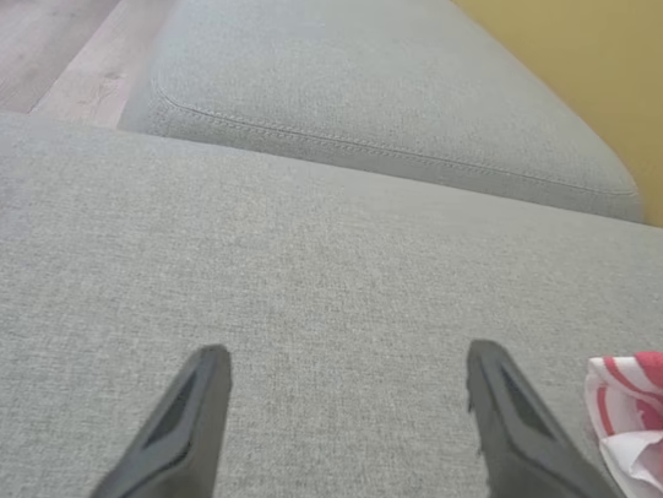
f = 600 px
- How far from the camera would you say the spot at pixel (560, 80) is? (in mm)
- 961 mm
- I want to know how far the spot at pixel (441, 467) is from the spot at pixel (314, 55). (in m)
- 0.54 m
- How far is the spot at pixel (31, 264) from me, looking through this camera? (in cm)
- 25 cm
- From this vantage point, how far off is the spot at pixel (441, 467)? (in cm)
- 20 cm
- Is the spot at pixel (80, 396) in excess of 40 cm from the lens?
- No
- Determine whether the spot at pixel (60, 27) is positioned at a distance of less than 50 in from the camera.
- No
